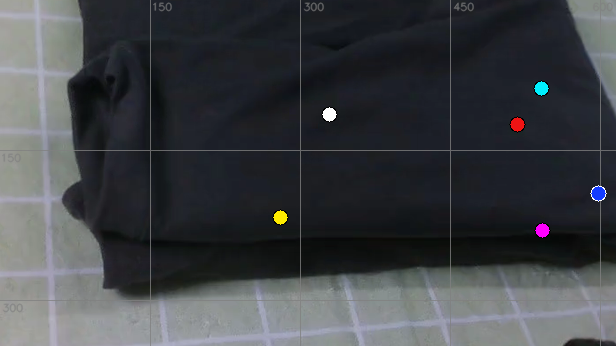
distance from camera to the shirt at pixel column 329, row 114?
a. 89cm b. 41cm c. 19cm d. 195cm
b.
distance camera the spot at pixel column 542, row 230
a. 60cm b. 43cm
b.
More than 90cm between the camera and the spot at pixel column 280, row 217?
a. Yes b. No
b.
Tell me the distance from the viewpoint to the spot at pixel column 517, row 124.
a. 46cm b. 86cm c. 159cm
a.
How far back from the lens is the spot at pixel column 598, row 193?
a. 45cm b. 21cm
a.
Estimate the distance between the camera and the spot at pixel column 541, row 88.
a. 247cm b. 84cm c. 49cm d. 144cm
c.
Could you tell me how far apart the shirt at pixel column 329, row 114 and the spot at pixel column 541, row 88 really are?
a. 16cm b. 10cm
a.
